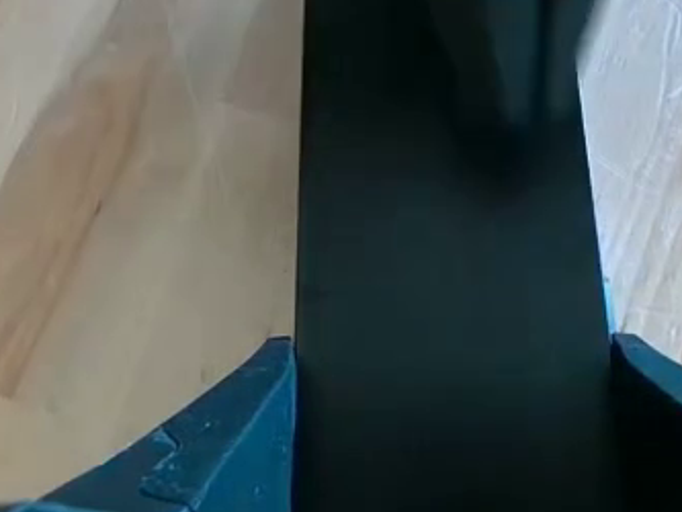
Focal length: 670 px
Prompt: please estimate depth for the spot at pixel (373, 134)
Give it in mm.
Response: 114 mm

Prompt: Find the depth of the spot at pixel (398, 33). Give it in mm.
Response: 121 mm

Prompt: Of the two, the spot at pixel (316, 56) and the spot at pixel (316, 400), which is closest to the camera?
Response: the spot at pixel (316, 400)

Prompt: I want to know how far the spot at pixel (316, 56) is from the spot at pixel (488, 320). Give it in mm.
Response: 58 mm

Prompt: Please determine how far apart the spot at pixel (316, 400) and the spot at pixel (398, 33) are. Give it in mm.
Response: 67 mm

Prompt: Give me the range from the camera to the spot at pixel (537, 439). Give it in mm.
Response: 91 mm

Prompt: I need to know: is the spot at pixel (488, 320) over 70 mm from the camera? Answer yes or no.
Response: yes

